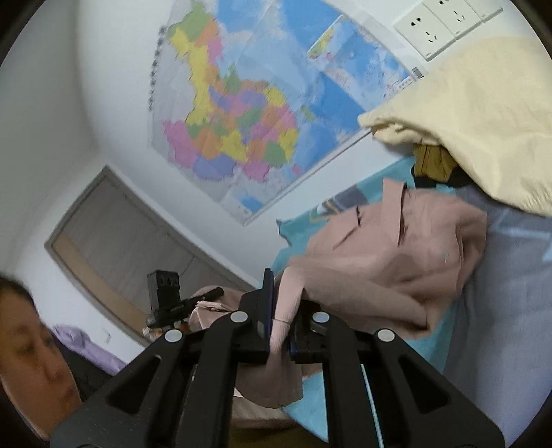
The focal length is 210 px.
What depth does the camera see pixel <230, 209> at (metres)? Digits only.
0.969
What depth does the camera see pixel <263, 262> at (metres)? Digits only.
1.313
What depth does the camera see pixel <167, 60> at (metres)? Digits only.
0.418
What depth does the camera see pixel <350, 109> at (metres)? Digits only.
0.369
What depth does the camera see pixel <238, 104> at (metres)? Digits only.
0.480
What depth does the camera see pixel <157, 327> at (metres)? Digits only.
0.330
